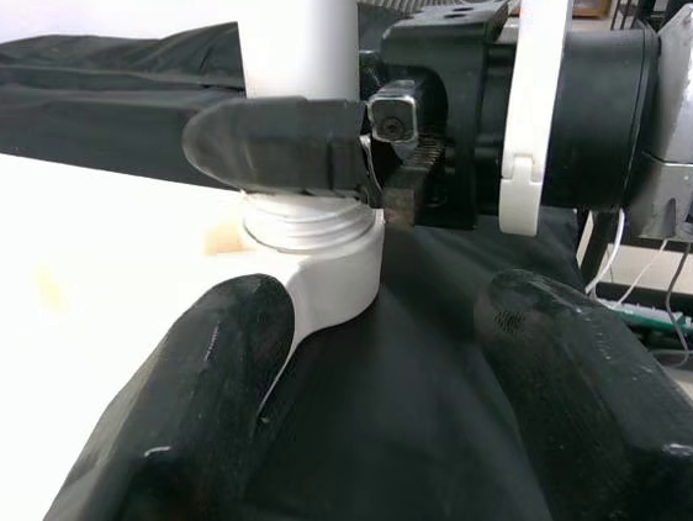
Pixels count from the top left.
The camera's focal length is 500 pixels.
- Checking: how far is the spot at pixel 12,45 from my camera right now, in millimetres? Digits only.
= 499
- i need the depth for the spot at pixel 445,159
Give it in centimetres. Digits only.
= 12.6
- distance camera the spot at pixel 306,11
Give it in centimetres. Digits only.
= 13.6
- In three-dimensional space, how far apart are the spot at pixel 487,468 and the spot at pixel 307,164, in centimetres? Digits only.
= 9.8
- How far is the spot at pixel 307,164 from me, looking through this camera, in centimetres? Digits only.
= 13.6
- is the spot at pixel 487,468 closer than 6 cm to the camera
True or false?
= False
